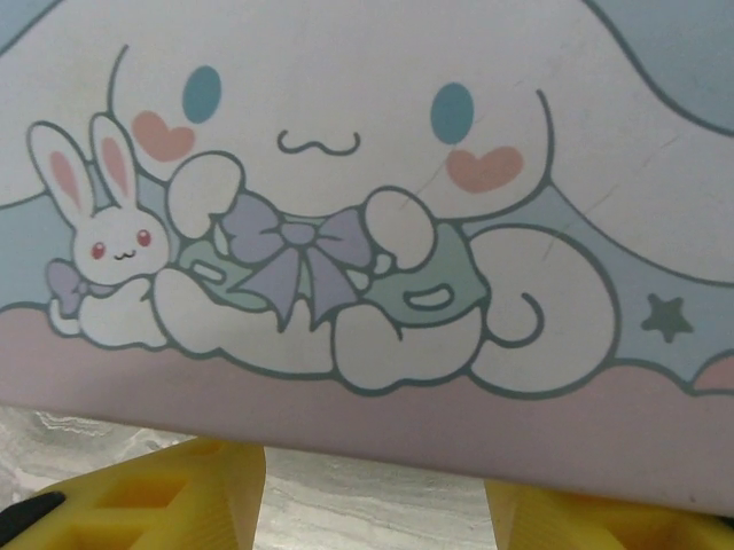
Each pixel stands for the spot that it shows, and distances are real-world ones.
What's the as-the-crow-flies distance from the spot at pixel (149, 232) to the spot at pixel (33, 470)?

As the crow flies, the spot at pixel (149, 232) to the spot at pixel (33, 470) is 4.9in.

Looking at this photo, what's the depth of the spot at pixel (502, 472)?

Looking through the camera, the spot at pixel (502, 472) is about 2.1in away.

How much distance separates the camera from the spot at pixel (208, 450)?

Seen from the camera, the spot at pixel (208, 450) lies at a depth of 3.1in.

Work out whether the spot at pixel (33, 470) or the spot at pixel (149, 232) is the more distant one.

Of the two, the spot at pixel (33, 470) and the spot at pixel (149, 232), the farther is the spot at pixel (33, 470).

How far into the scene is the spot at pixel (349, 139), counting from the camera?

Relative to the camera, the spot at pixel (349, 139) sits at a depth of 2.0in.

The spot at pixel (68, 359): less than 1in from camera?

no

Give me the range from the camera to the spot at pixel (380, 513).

By my estimate, the spot at pixel (380, 513) is 4.9in from the camera.

